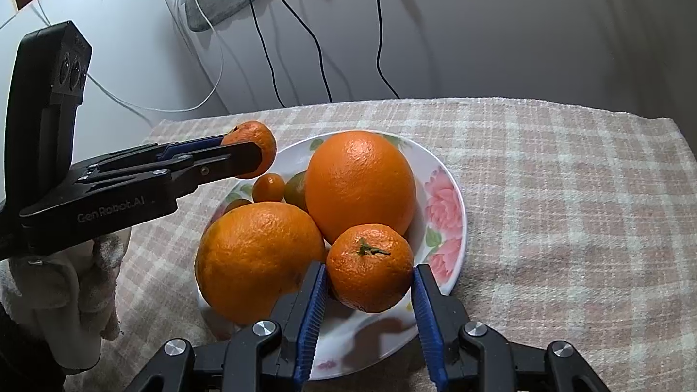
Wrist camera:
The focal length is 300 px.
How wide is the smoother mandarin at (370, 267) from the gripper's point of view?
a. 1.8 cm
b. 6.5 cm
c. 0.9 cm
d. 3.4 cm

d

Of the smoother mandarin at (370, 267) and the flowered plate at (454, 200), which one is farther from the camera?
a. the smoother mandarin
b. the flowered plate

b

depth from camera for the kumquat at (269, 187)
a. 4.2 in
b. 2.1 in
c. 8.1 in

c

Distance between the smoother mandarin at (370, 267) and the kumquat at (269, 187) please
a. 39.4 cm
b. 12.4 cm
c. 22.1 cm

b

